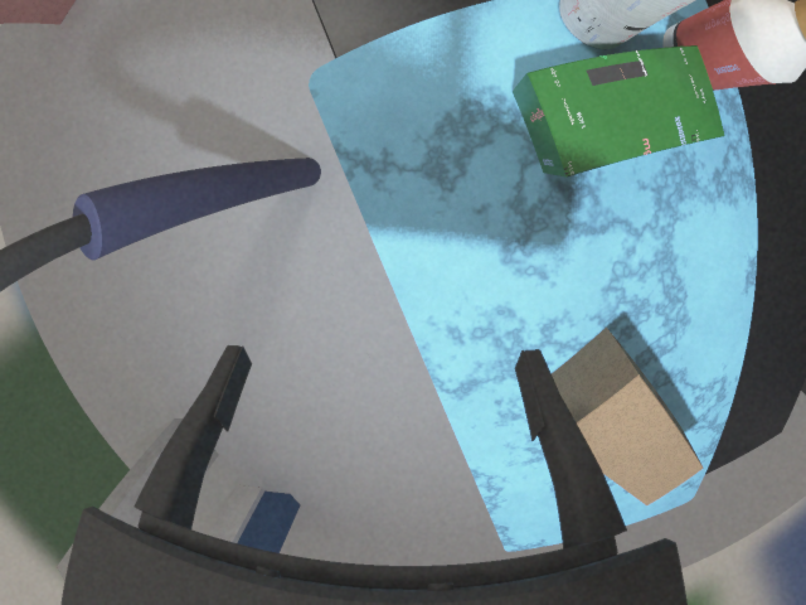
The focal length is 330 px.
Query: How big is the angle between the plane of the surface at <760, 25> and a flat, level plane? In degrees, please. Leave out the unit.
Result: 60
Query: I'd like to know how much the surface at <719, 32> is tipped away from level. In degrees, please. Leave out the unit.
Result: 90
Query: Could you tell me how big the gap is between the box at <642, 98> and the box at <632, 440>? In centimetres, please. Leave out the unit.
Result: 13.5
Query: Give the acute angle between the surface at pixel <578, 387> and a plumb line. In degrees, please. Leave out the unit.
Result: 0
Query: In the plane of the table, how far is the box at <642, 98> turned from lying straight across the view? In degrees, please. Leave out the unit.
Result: 23
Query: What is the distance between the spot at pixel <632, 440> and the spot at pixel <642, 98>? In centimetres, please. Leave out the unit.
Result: 24.3
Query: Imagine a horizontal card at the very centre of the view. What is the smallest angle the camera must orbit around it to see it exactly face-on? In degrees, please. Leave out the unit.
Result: 27
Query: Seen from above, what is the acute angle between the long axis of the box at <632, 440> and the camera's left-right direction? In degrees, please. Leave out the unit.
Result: 38
